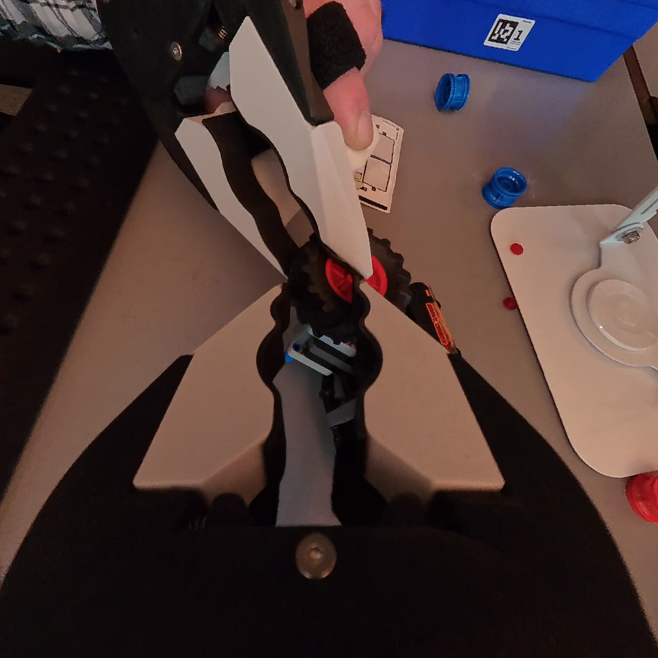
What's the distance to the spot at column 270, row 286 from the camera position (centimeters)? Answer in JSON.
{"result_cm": 25.5}

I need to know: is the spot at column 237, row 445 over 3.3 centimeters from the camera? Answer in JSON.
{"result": true}

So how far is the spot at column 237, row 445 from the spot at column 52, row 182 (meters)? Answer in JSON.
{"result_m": 0.271}

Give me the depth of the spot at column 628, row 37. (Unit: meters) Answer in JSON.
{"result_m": 0.360}

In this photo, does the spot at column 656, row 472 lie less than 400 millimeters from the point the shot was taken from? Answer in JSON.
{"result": true}

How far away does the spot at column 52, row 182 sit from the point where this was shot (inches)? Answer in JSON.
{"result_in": 9.1}

